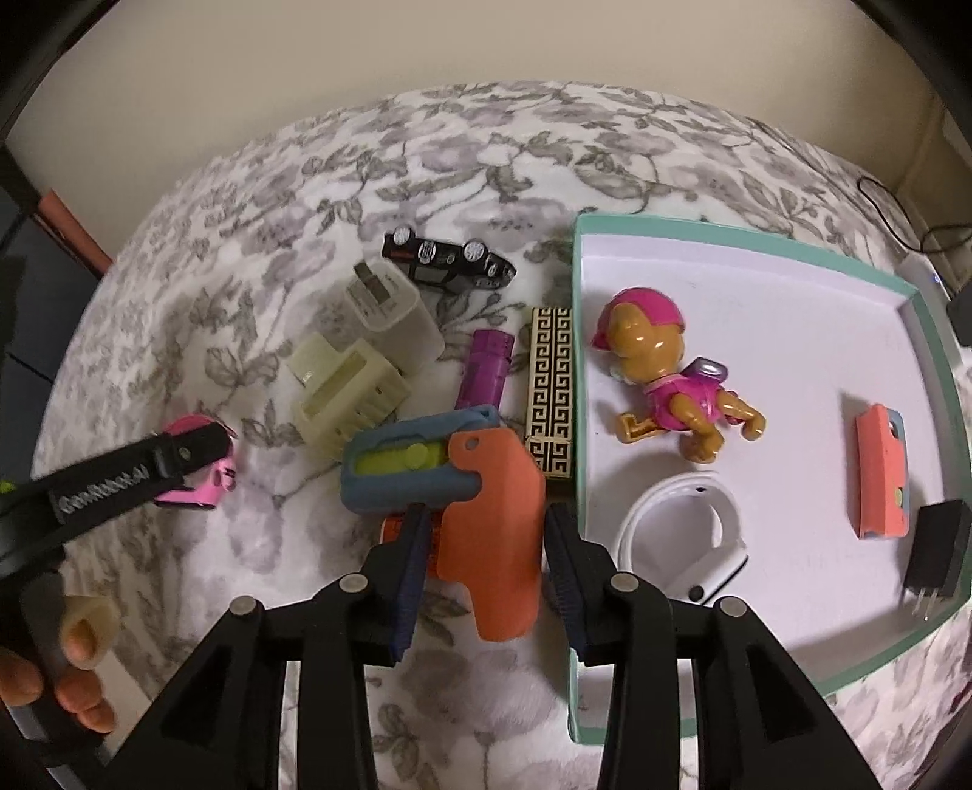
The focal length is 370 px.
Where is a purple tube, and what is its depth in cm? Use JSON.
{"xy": [491, 352], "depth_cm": 16.8}
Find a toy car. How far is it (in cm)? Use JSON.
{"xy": [450, 267], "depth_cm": 17.2}
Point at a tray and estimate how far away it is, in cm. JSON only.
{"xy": [764, 286], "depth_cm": 16.6}
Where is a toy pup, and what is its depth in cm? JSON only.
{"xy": [639, 324], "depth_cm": 12.7}
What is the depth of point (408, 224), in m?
0.225
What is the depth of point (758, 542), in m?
0.125
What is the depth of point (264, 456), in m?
0.182
